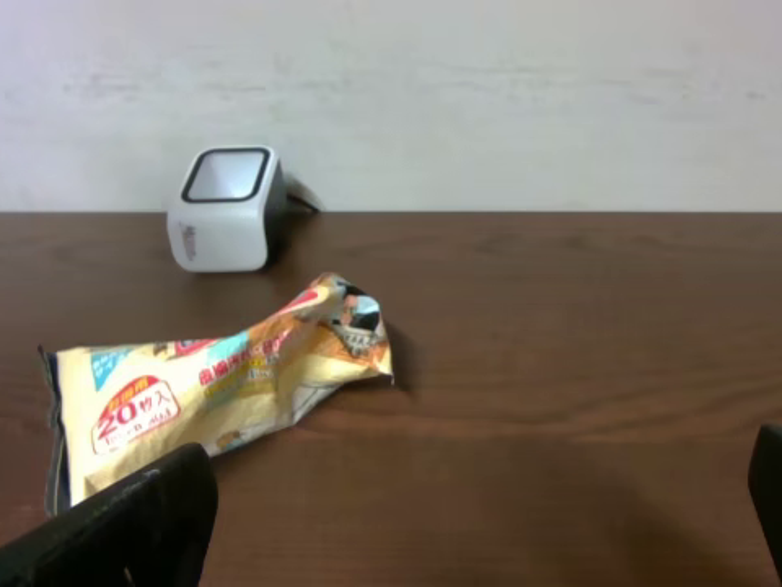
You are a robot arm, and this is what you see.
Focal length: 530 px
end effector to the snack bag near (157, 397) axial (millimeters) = 137
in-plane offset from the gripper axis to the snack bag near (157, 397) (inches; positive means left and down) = (+6, +3)
